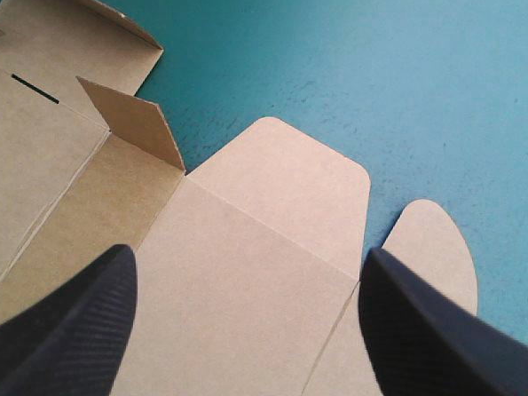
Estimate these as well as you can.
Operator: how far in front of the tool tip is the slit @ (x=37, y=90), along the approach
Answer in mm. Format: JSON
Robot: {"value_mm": 359}
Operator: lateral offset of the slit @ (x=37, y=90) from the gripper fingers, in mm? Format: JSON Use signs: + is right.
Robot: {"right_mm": -219}
